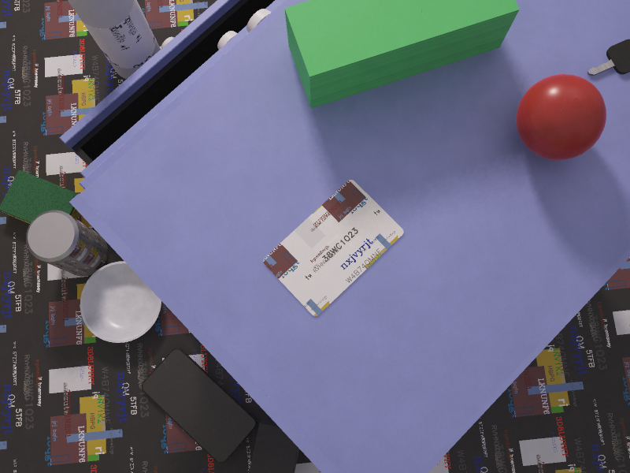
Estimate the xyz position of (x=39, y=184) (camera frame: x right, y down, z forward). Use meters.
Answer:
(-0.385, -0.073, 0.929)

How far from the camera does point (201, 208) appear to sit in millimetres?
465

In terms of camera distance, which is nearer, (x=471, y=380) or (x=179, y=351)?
(x=471, y=380)

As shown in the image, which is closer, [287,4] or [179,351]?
[287,4]

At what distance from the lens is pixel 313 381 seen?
1.439 feet

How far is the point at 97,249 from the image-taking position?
89.0 centimetres

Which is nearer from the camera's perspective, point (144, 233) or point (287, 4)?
point (144, 233)

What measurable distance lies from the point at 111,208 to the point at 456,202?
242mm

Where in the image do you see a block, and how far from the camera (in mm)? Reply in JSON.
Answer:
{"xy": [387, 40], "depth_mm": 435}

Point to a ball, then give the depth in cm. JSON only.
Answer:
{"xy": [561, 117], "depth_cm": 41.9}

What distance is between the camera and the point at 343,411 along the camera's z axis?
0.434 meters

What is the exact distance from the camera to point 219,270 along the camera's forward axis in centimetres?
45.6

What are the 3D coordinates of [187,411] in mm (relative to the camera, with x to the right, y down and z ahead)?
(-170, 233, 882)

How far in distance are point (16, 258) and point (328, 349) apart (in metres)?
0.659

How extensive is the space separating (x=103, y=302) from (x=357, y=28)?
62.1cm

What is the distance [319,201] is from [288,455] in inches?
16.89

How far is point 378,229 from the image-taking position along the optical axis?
459 mm

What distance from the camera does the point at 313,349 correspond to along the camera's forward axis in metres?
0.443

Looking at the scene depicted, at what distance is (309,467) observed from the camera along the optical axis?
872mm
